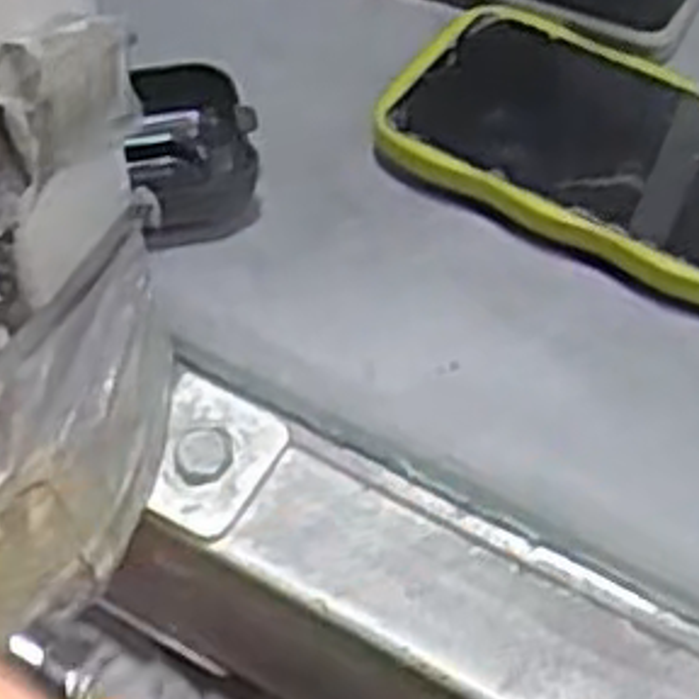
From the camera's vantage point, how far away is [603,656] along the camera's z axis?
37.0 centimetres

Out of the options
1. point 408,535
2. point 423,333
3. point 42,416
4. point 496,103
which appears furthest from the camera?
point 496,103

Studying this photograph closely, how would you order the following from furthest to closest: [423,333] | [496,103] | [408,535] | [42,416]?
[496,103]
[423,333]
[408,535]
[42,416]

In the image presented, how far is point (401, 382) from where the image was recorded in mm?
420

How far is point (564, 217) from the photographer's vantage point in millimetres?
431

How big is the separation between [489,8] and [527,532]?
7.30 inches

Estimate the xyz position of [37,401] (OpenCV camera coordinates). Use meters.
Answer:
(-0.072, 0.012, 0.342)

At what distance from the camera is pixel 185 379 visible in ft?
1.35

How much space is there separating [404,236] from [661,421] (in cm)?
9.3

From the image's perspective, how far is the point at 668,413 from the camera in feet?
1.37

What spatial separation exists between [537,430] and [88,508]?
0.414 ft

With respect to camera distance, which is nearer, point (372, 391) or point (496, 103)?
point (372, 391)

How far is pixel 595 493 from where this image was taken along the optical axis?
0.40 m

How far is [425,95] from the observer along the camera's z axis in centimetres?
46.6

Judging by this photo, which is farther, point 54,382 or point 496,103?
point 496,103

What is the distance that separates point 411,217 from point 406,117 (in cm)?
3.2

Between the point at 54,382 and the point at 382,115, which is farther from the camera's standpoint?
the point at 382,115

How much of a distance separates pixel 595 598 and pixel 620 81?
17.7 cm

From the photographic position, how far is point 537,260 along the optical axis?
444mm

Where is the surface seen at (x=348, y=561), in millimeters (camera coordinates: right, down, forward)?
(0, 54, 381)

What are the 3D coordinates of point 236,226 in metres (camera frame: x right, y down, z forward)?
(-0.034, -0.037, 0.451)

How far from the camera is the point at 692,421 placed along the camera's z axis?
1.365 ft

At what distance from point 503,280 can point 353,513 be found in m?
0.09
